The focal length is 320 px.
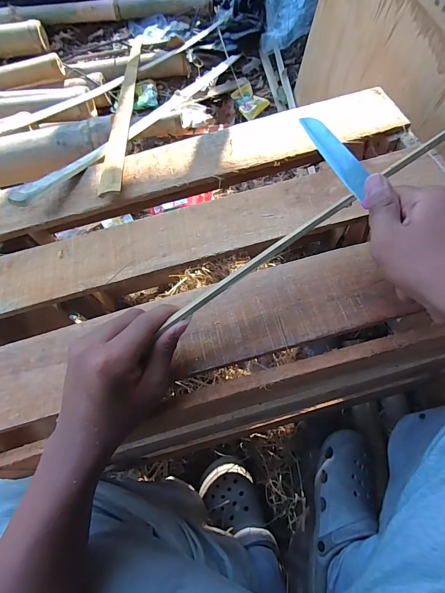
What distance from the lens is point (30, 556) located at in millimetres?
245

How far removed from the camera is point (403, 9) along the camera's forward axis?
0.513 metres

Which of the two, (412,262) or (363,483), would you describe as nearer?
(412,262)

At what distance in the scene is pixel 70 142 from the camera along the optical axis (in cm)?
53.0

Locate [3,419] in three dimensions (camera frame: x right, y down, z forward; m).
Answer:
(-0.204, 0.114, 0.301)

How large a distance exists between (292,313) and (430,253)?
0.130m

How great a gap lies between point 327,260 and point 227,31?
0.978 m

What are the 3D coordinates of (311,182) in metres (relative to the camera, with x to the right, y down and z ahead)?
(0.110, -0.141, 0.398)

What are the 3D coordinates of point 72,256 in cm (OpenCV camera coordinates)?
(-18.0, -4.8, 38.8)

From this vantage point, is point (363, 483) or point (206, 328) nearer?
point (206, 328)

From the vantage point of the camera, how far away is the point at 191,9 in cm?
106.1

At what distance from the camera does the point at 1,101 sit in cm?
79.8

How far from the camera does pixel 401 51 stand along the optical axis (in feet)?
1.733

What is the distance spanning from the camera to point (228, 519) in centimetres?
57.7

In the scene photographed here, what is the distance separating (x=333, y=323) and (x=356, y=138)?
272 mm

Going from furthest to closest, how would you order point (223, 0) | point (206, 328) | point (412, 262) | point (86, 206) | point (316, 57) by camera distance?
point (223, 0) → point (316, 57) → point (86, 206) → point (206, 328) → point (412, 262)

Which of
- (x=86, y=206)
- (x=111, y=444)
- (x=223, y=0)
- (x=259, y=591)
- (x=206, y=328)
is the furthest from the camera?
(x=223, y=0)

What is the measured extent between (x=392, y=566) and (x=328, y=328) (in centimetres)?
26.3

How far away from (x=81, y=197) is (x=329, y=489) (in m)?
0.577

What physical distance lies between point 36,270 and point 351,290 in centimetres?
35.3

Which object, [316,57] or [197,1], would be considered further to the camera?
[197,1]

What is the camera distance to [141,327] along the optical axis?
0.829 feet

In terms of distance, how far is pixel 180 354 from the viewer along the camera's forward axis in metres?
0.309
